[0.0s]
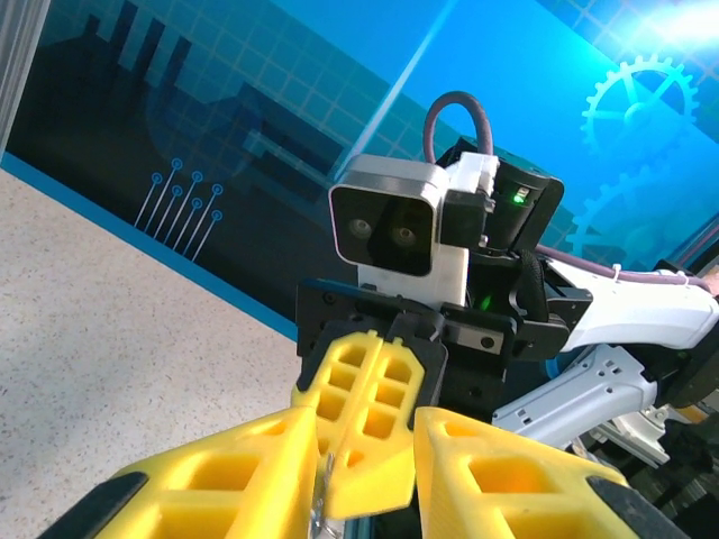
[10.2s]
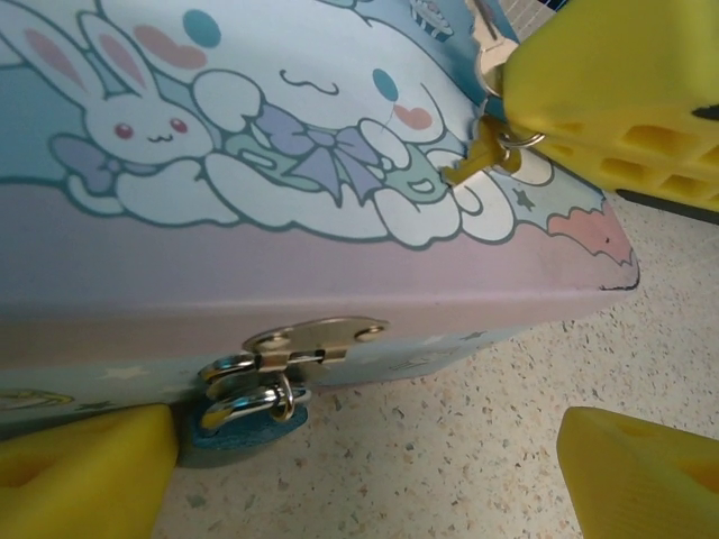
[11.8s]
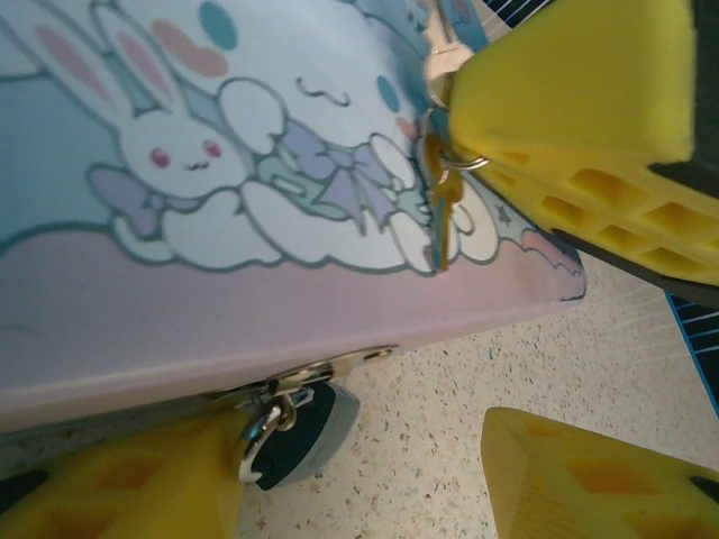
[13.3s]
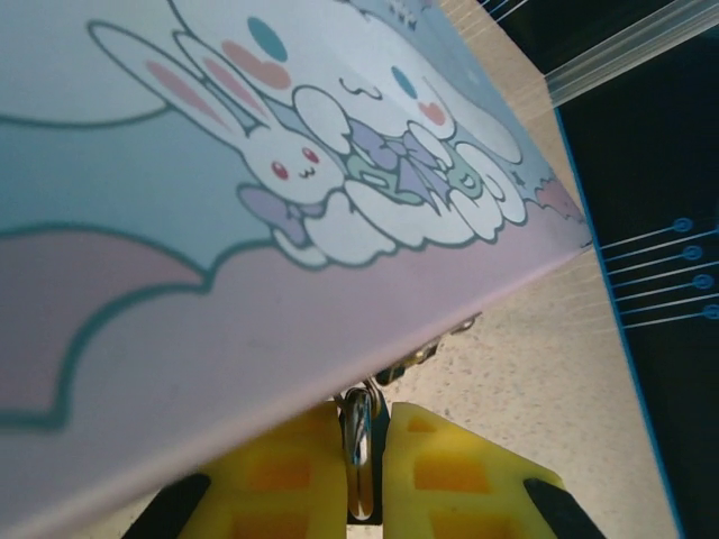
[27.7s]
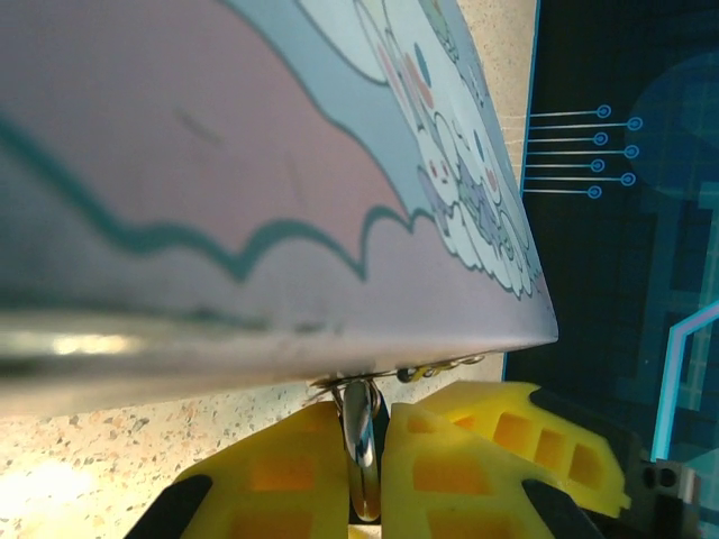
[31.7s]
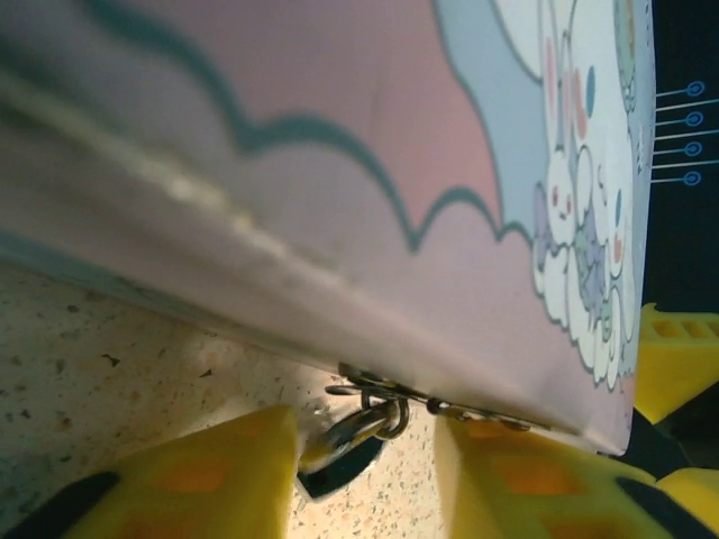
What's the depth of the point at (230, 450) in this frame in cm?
7 centimeters
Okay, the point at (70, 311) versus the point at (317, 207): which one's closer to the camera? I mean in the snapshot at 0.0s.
The point at (70, 311)
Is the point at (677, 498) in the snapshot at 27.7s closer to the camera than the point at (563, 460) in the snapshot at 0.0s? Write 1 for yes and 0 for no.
0
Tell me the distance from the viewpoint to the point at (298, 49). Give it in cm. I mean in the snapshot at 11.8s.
6 centimeters
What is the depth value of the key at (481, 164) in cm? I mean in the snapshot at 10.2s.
8 centimeters
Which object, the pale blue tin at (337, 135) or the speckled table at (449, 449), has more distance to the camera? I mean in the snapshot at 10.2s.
The speckled table
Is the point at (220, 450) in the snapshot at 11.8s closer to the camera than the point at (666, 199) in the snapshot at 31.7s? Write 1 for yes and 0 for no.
1
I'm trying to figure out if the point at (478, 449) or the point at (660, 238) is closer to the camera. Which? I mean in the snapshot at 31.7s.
The point at (478, 449)
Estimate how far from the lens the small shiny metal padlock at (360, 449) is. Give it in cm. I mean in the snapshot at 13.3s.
7 centimeters
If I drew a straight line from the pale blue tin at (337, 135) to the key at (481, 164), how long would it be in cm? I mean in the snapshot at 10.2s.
3 centimeters
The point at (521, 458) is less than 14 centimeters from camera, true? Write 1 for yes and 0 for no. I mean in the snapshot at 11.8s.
1
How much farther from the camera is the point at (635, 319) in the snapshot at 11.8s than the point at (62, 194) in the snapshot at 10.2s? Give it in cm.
34 centimeters
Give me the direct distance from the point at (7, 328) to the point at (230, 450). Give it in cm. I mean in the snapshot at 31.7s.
4 centimeters
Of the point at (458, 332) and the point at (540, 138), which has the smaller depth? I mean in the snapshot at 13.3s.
The point at (458, 332)
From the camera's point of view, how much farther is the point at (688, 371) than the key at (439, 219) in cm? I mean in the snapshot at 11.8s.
36 centimeters
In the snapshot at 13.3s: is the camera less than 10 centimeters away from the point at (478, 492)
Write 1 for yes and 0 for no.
1
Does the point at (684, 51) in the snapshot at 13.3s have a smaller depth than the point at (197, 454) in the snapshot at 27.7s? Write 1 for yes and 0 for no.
0
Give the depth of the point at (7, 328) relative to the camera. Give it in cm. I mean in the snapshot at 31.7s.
7 centimeters
